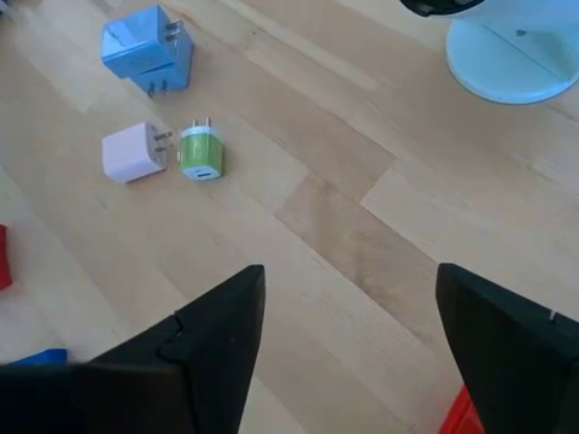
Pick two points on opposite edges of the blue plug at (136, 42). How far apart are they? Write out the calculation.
True size ≈ 6.7 cm
Edge pixels: (101, 54), (178, 29)
Apparent size = sqrt((178 - 101)^2 + (54 - 29)^2) = 81 px
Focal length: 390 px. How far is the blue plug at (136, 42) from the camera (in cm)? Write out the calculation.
Depth = focal length * true size / apparent size = 390 * 6.7 / 81 = 32.3 cm
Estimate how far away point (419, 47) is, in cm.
32.4
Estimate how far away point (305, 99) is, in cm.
33.4
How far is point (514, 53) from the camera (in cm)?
29.2
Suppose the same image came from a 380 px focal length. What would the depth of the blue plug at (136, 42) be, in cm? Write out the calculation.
Depth = focal length * true size / apparent size = 380 * 6.7 / 81 = 31.4 cm
